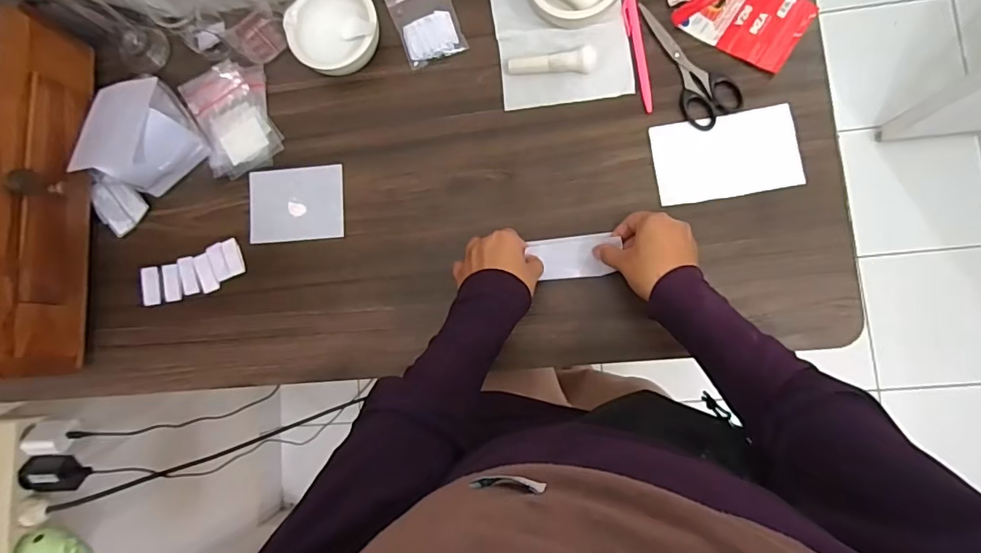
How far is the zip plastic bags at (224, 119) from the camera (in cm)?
59.3
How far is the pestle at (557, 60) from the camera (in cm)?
54.5
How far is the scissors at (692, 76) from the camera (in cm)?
53.6
